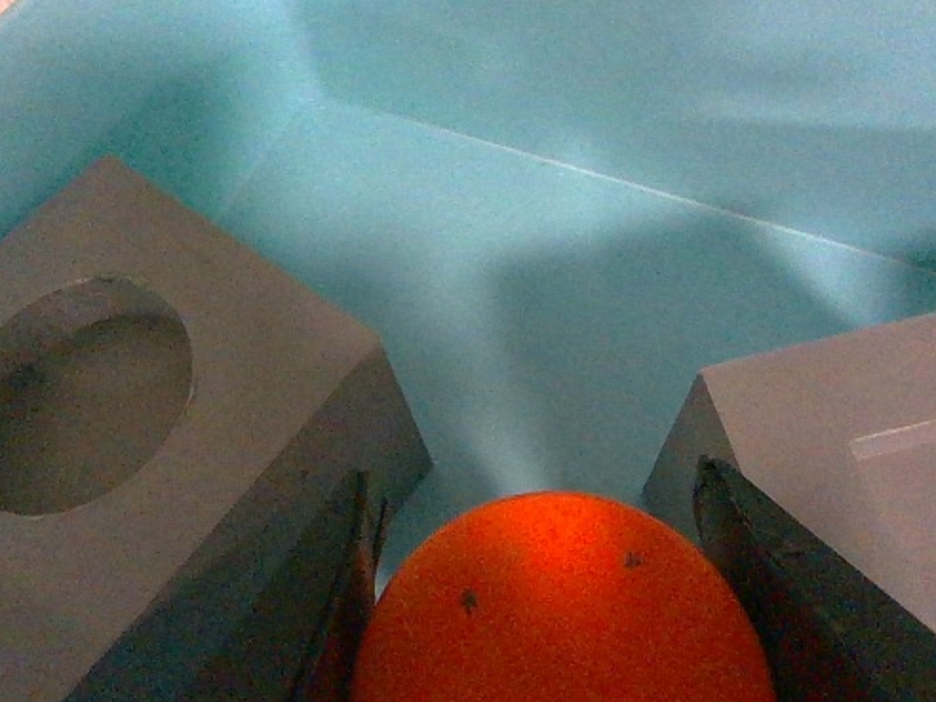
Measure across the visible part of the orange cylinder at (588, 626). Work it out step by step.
True size ≈ 4.1 cm
Edge pixels: (368, 626), (752, 626)
Size in pixels = 752 − 368 = 384 px
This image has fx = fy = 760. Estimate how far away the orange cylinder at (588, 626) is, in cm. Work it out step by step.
Distance from the camera = focal length × true size ÷ size in pixels = 760 × 4.1 ÷ 384 = 8.1 cm
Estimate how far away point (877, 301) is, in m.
0.23
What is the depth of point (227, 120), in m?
0.26
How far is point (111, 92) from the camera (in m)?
0.21
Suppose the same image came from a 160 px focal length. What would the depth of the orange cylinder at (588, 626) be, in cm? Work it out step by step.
Distance from the camera = focal length × true size ÷ size in pixels = 160 × 4.1 ÷ 384 = 1.7 cm
